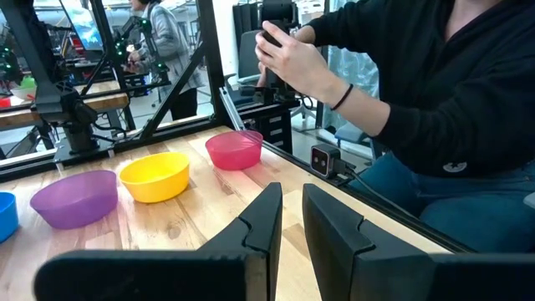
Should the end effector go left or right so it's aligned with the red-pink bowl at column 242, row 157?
Left

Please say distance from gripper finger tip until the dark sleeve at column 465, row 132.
38.8 centimeters

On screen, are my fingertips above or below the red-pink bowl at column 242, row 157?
Below

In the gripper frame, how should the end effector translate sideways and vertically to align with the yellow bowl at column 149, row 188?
20.0 centimeters to the left, then 14.0 centimeters down

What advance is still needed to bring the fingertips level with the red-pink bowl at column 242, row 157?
39.5 centimeters

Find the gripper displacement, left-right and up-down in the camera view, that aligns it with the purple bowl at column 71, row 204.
29.2 centimeters to the left, then 14.2 centimeters down

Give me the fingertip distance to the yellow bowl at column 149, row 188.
37.3 centimeters

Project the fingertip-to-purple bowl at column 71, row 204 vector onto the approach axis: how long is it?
23.6 centimeters

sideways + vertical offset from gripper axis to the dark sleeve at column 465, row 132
26.9 centimeters to the right, then 4.6 centimeters down

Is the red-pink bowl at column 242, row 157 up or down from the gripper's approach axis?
Down

